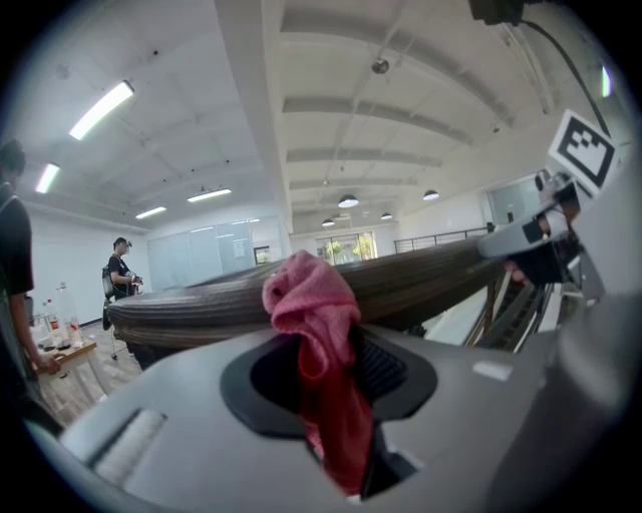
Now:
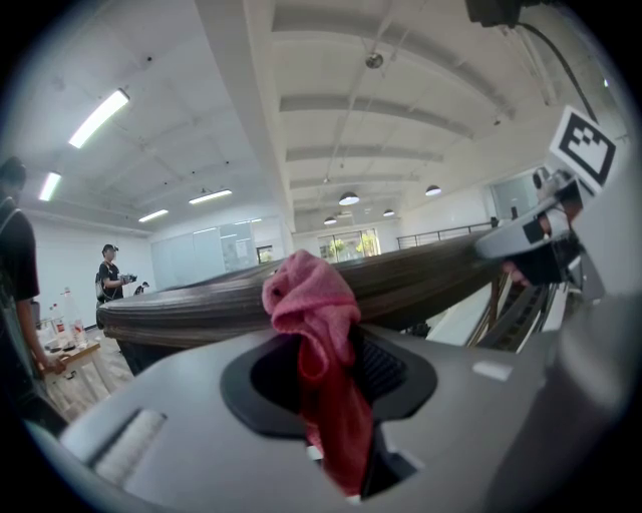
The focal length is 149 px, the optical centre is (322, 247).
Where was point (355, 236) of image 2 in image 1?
[352, 239]
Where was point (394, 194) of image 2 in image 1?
[392, 198]
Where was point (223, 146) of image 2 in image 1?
[224, 145]
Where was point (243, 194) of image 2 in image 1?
[242, 194]
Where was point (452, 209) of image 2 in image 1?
[449, 214]
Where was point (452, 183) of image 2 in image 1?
[450, 189]
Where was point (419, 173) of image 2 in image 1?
[418, 178]
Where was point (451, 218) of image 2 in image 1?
[448, 223]
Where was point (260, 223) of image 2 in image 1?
[258, 224]
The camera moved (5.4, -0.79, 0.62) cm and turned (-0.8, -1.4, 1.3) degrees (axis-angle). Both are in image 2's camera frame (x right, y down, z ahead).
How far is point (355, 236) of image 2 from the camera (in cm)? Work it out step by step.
Same point in image 1: (352, 239)
Lens distortion: small
Without the rotation = (352, 239) rotated by (0.8, 1.4, -1.3) degrees = (356, 236)
Disparity in x = 356 - 355 = 1 px, too small to triangulate
Depth by eye ≈ 699.8 cm
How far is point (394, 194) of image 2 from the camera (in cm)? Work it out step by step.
Same point in image 1: (392, 198)
Lens distortion: too large to triangulate
Depth by eye ≈ 653.2 cm
